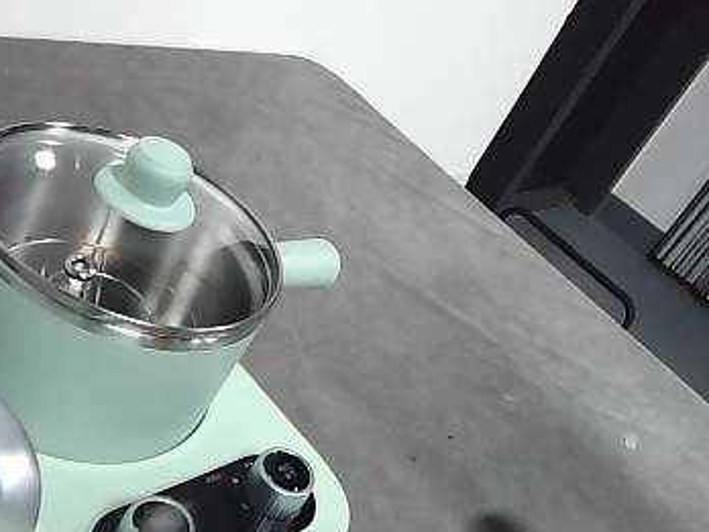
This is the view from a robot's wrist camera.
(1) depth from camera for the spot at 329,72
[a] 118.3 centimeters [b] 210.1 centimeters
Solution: [a]
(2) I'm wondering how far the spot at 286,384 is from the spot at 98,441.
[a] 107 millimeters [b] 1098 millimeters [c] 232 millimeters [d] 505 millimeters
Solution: [c]
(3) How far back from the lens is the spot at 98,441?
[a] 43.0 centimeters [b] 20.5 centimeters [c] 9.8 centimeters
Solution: [a]
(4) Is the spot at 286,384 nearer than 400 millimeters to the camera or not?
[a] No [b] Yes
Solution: [a]
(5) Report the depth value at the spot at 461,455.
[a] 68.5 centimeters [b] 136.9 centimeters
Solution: [a]
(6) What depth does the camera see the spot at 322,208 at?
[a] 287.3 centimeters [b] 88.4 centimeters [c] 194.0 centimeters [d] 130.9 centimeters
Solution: [b]
